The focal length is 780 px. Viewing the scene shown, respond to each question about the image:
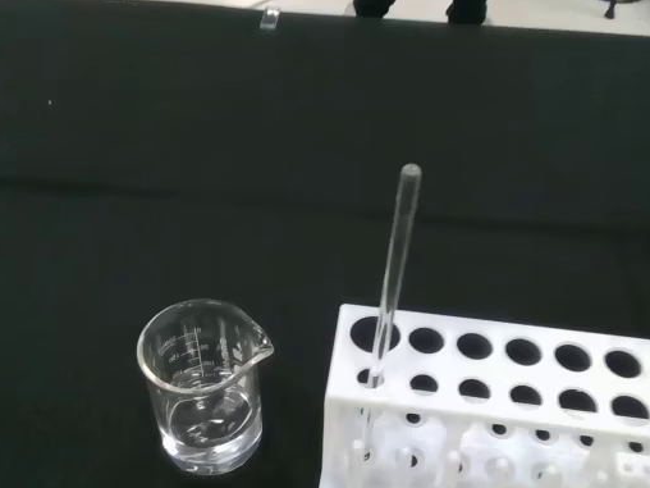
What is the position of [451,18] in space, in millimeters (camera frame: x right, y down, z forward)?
(348, -622, 2174)

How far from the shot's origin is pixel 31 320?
1.899ft

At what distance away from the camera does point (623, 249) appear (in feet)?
2.115

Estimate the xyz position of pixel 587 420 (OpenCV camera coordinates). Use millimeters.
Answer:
(143, 96, 420)

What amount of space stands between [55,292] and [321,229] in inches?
8.41

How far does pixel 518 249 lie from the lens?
25.33 inches

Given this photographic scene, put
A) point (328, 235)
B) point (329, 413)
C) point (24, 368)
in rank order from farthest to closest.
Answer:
point (328, 235)
point (24, 368)
point (329, 413)

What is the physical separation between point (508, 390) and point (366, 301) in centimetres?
18.2

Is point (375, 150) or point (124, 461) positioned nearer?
point (124, 461)

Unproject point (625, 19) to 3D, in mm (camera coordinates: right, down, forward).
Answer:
(934, -697, 2447)

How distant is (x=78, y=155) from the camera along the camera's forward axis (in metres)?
0.719

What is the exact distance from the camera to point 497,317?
589mm

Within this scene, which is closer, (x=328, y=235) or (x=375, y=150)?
(x=328, y=235)

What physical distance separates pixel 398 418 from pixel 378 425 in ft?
0.049

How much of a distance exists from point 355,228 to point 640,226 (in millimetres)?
245

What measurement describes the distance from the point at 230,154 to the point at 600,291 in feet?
1.137

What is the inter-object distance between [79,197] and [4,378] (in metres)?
0.189

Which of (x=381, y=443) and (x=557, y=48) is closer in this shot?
(x=381, y=443)

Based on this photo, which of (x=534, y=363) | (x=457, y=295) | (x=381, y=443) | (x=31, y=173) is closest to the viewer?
(x=534, y=363)

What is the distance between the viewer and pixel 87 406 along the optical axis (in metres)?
0.525

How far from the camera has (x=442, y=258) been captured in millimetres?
633

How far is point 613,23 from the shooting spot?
2434mm

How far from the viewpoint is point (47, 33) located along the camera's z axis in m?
0.873
